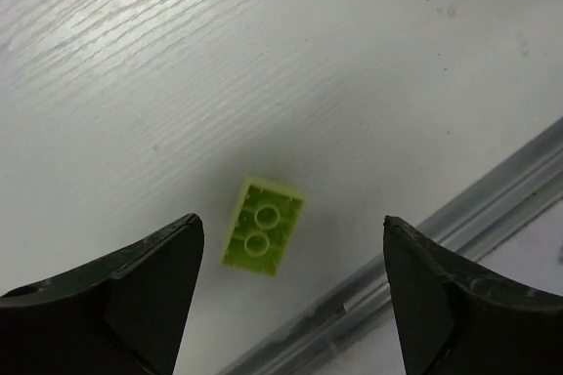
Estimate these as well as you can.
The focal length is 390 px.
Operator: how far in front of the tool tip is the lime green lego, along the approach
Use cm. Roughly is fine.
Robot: The approach depth from the fingertips to the lime green lego is about 3 cm.
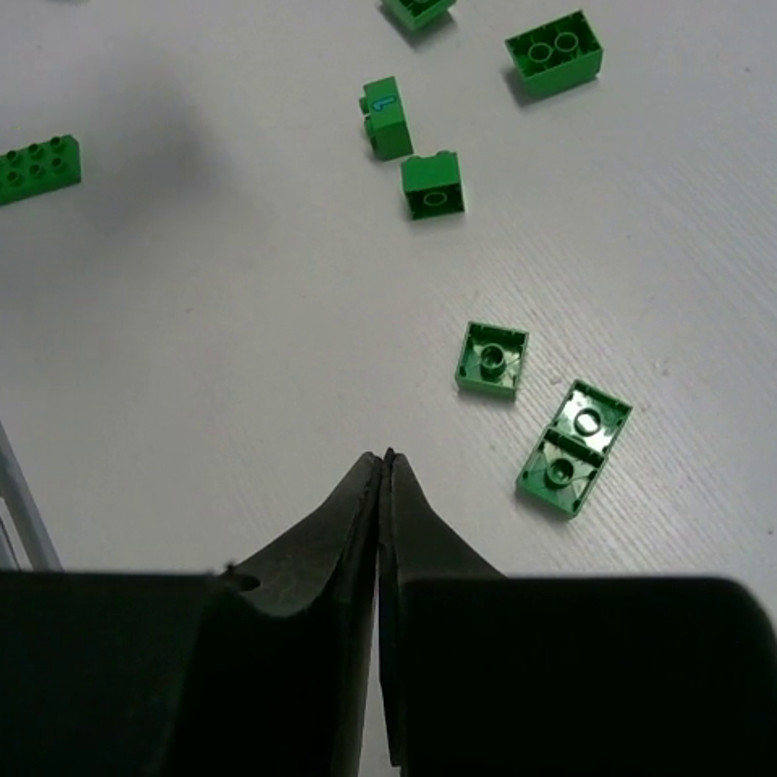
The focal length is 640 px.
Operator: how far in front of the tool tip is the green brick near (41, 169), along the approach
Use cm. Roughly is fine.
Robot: The approach depth from the fingertips to the green brick near (41, 169) is about 29 cm.
